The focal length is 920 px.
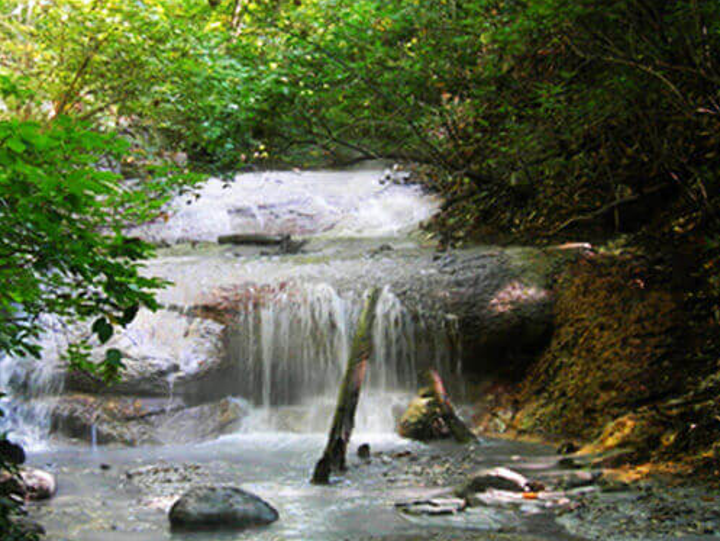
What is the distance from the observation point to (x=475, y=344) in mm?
11510

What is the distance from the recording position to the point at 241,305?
12.1 meters

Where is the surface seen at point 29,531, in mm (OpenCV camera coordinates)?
(-2084, 1649, 5644)

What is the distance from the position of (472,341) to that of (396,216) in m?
6.07

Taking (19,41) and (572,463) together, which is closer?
(572,463)

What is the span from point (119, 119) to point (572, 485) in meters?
9.95

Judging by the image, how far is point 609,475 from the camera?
8.06m

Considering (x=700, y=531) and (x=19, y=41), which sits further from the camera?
(x=19, y=41)

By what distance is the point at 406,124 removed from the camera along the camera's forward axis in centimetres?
1225

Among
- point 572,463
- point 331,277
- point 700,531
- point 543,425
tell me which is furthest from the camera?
point 331,277

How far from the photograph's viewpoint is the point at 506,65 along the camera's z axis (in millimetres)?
11502

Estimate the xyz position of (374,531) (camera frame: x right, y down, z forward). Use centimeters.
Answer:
(10, 192, 684)

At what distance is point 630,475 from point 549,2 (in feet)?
13.5

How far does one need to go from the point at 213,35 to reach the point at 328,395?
230 inches

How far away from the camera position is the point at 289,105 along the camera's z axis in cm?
1336

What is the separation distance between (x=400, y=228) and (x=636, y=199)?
19.3 feet

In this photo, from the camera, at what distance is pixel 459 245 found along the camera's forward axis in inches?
546

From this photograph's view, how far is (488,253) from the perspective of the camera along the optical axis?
12314mm

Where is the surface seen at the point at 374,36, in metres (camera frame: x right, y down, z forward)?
(0.17, -3.06, 12.16)

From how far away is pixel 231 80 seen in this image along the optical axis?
13081 mm

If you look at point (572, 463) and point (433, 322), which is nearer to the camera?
point (572, 463)

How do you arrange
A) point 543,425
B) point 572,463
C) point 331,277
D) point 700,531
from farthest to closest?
point 331,277 → point 543,425 → point 572,463 → point 700,531

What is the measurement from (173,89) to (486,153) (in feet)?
14.5
